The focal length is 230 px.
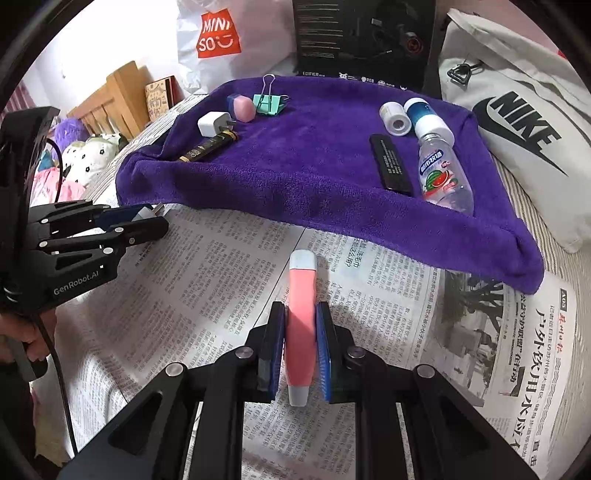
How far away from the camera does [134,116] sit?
21.58 inches

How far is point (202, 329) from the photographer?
0.124 m

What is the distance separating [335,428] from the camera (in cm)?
9.1

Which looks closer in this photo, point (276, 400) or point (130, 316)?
point (276, 400)

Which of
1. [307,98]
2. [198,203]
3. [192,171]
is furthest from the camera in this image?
[307,98]

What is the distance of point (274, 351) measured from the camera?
0.081 m

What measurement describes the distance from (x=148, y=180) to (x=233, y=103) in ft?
0.431

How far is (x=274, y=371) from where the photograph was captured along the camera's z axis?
7.4 cm

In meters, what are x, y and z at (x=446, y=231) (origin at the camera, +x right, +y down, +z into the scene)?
(0.086, -0.012, 0.114)

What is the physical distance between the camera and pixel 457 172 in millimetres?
121

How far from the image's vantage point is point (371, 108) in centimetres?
23.2

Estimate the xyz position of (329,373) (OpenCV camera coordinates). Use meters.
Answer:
(0.010, 0.044, 0.073)

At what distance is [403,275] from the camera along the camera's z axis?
5.23 inches

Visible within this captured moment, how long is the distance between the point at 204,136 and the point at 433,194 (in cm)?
24.3

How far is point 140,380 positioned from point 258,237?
0.130 metres

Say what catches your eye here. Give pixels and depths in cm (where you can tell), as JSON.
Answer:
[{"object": "black flat case", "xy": [390, 163], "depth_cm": 16.4}, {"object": "blue-and-white capped bottle", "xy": [425, 118], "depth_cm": 16.9}, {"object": "pink tube", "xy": [302, 325], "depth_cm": 11.3}, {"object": "clear watermelon-label bottle", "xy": [445, 177]}, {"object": "white roll", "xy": [395, 118], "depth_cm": 18.7}]

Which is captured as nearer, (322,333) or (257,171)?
(322,333)

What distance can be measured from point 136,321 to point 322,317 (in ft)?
0.427
